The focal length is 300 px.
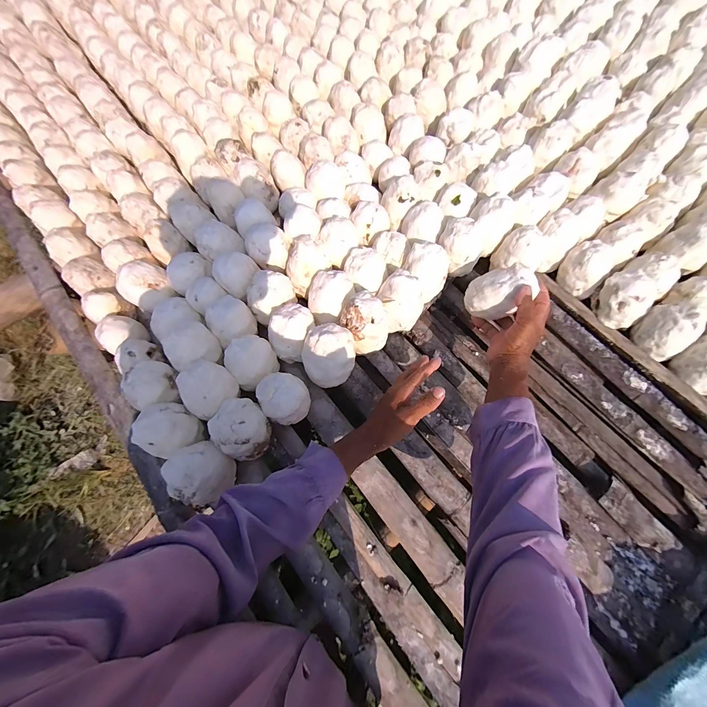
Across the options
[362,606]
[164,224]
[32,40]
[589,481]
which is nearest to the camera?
[362,606]

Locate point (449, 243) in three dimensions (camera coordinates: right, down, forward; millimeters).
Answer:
(171, -196, 535)

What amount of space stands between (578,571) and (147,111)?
1.142 m

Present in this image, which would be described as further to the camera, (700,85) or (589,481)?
(700,85)

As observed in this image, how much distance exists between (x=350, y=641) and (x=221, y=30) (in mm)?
1285

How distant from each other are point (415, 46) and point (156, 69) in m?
0.601

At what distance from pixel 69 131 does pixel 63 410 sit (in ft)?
3.302

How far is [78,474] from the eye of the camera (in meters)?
1.085

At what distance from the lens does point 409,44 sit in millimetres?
700

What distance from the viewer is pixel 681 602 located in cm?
40.7

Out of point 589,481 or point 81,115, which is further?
point 81,115

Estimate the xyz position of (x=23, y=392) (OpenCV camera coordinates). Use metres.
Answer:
(-1.279, 0.151, 1.169)

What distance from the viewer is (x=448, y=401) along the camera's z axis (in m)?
0.517

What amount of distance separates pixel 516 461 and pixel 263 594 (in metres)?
0.387

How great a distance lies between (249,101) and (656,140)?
844 mm

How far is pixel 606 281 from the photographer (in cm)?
52.8

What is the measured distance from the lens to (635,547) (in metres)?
0.443

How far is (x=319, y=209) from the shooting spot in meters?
0.591

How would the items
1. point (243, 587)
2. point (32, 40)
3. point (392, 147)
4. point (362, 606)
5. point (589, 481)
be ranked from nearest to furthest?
point (243, 587) < point (362, 606) < point (589, 481) < point (392, 147) < point (32, 40)

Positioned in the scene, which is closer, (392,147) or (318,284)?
(318,284)

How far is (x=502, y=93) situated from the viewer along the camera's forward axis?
2.167ft

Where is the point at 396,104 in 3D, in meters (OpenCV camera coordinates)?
(0.094, -0.538, 0.652)

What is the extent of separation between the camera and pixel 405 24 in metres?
0.730
